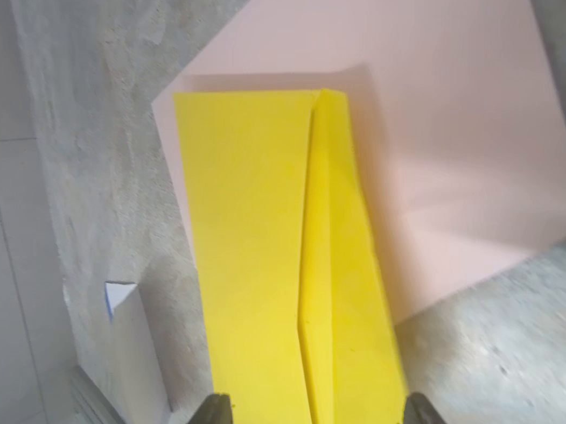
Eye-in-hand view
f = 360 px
Q: Which horizontal and vertical shift centers the end effector on the pink envelope seen at column 428, row 84? Use a full sentence.
A: To line the gripper up with the pink envelope seen at column 428, row 84, it should move 40 mm to the right and 65 mm up.
Q: Compute the distance along the gripper's forward axis from the finger tips to the pink envelope seen at column 428, row 84. Use a full sentence.
A: The forward distance from the fingertips along the gripper's pointing direction to the pink envelope seen at column 428, row 84 is 71 mm.
